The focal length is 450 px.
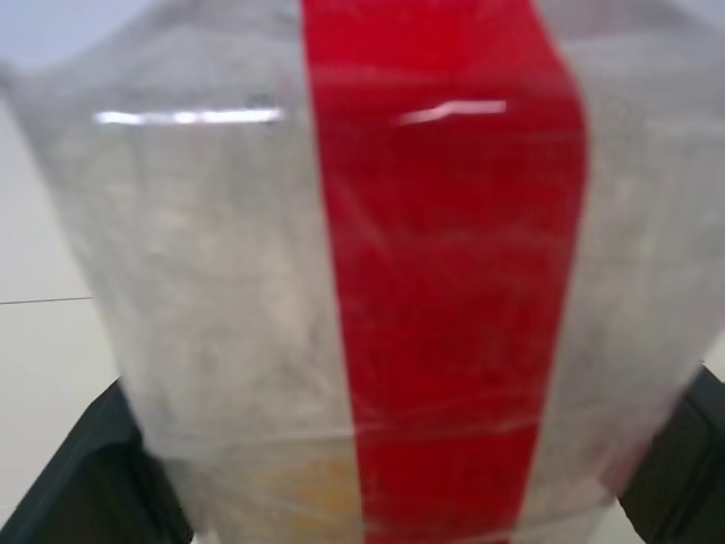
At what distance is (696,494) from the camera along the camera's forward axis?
0.209 feet

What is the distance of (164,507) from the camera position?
0.232ft

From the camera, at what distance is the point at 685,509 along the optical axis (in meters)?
0.065

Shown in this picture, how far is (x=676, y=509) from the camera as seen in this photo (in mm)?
67

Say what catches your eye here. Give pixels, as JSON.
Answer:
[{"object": "red-striped label", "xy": [441, 283]}]

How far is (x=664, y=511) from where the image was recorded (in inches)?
2.70

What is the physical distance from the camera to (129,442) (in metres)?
0.066

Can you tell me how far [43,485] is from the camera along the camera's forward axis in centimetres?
6.0
